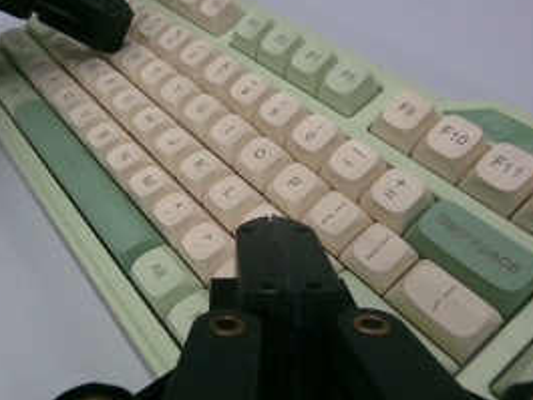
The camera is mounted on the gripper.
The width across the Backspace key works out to 18 mm.
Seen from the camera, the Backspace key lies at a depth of 124 mm.
